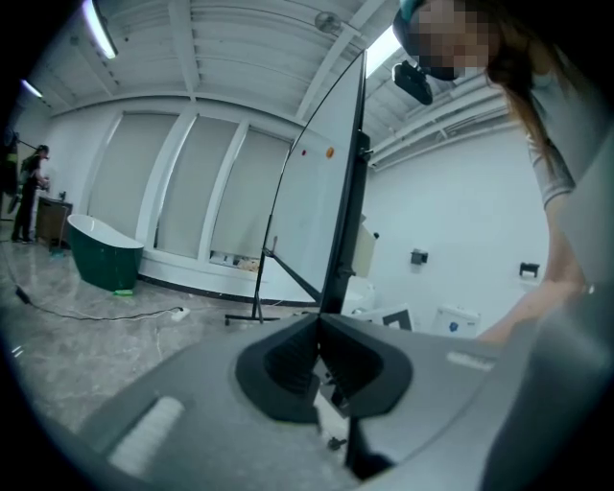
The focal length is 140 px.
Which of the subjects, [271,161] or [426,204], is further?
[271,161]

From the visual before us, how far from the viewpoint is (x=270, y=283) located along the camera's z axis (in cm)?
177.6

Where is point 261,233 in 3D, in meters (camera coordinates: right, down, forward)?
(-0.654, -0.141, 1.822)

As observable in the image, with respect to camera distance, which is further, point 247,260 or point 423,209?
point 247,260

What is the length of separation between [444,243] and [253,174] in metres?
2.395

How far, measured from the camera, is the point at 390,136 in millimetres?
1408

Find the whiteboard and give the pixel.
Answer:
[321, 191]

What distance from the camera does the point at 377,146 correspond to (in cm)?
164.9

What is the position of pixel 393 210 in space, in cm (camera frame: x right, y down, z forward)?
(112.7, -46.6, 181.0)

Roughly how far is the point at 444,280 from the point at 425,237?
1.667 feet

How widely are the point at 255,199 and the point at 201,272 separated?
113.4 cm

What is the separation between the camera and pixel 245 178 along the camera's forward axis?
1728mm

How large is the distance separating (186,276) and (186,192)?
106.6cm

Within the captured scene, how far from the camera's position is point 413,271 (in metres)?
1.416

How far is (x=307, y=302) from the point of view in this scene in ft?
6.427

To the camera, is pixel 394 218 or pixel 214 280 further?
pixel 394 218

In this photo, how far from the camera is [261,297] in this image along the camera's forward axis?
1.728m

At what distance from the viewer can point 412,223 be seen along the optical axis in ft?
5.039
